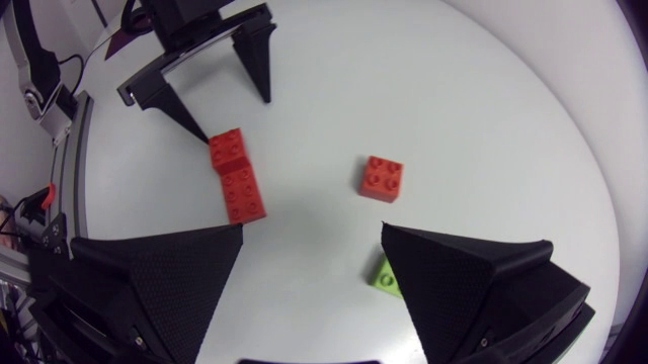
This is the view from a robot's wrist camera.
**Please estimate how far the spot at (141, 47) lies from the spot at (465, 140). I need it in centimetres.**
63.0 cm

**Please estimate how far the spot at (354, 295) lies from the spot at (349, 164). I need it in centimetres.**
11.6 cm

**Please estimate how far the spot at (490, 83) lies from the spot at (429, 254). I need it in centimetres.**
36.3 cm

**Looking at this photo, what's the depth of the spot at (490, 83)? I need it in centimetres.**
27.5 cm

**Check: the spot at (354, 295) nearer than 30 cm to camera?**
yep

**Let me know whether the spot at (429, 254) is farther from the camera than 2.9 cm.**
yep

